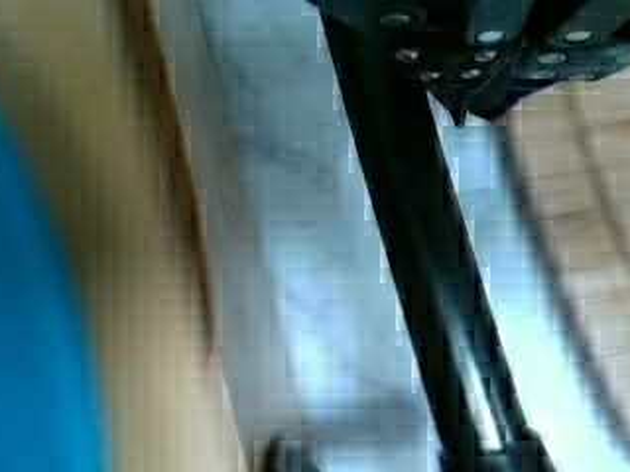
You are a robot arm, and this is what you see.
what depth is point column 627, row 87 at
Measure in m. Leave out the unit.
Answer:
0.229
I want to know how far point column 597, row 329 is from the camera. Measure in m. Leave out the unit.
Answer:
0.222
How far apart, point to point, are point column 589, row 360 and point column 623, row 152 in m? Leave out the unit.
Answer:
0.080
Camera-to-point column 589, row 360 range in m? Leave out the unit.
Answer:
0.221
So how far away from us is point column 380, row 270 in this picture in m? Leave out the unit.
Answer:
0.232
